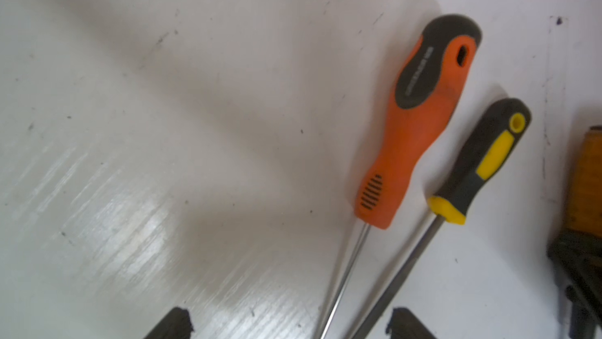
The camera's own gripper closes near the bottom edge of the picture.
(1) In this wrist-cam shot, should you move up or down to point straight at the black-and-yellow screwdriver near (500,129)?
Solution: Up
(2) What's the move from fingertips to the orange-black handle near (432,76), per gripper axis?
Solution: 54 mm right / 71 mm up / 45 mm forward
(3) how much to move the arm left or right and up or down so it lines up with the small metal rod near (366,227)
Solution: 36 mm right / 9 mm up
